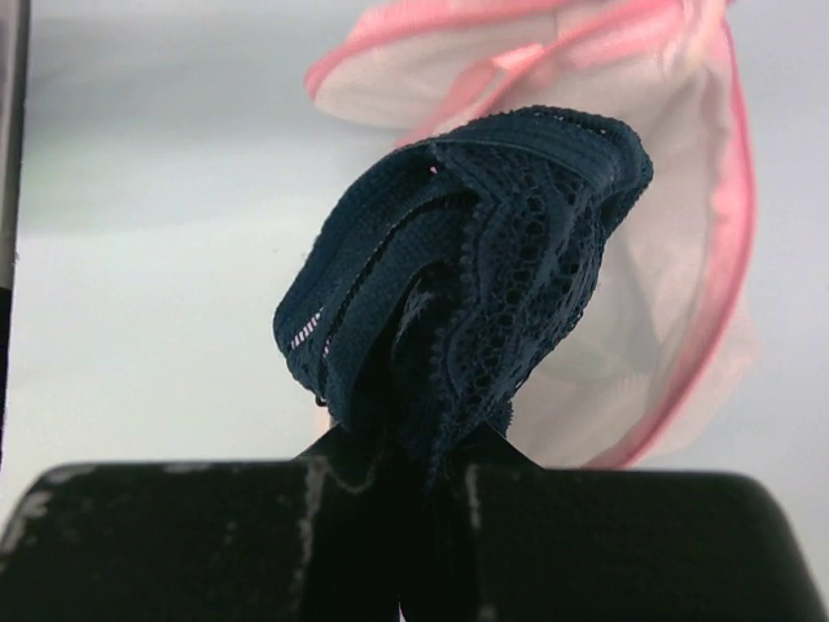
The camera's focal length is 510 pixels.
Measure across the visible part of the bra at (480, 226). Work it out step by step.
Actual size ≈ 6.7 cm
Opposite edges: (346, 430), (559, 108)
Size in pixels = √((559 - 346)² + (430 - 108)²) = 386 px
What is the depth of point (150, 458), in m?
0.235
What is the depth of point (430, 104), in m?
0.282
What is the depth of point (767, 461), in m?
0.252
